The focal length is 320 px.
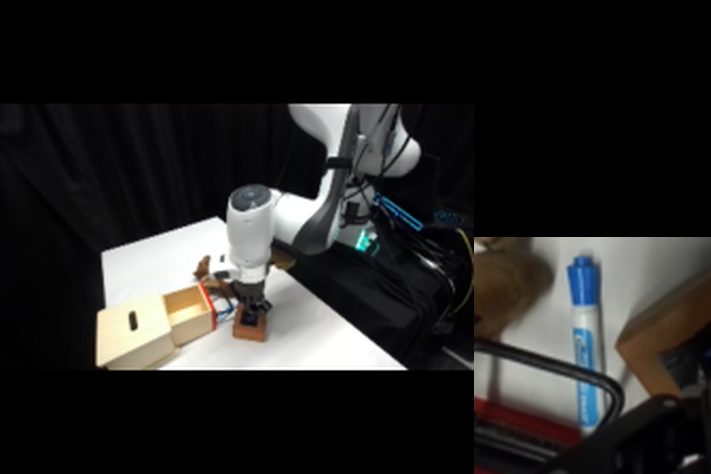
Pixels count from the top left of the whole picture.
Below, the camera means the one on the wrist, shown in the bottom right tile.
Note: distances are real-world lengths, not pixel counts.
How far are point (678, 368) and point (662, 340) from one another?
1.8 cm

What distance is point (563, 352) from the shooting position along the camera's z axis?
0.22 m

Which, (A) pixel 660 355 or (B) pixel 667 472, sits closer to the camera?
(B) pixel 667 472

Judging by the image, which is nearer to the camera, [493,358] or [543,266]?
[543,266]

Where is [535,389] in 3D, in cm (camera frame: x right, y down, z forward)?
(-3.9, 2.4, 23.7)

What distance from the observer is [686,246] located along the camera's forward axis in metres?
0.18

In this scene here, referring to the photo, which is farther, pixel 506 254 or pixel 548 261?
pixel 548 261

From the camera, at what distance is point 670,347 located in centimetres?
16.6

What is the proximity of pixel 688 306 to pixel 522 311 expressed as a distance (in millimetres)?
93

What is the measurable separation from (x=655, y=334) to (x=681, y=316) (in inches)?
0.68

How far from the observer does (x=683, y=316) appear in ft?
0.52

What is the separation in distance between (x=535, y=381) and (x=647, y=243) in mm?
123

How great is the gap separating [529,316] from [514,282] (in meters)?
0.05

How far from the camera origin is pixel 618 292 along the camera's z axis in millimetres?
200

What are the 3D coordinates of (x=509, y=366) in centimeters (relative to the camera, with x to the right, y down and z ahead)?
(-5.6, 0.7, 23.6)

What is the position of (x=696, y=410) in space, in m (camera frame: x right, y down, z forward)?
(0.038, 0.020, 0.113)

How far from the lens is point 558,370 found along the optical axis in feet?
0.61

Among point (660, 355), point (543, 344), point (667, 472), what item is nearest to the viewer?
point (667, 472)

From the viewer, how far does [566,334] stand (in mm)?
218

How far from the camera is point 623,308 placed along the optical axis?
203mm

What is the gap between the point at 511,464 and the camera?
19.8 cm

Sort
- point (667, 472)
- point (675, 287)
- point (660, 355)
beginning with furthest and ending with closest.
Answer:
point (675, 287) > point (660, 355) > point (667, 472)
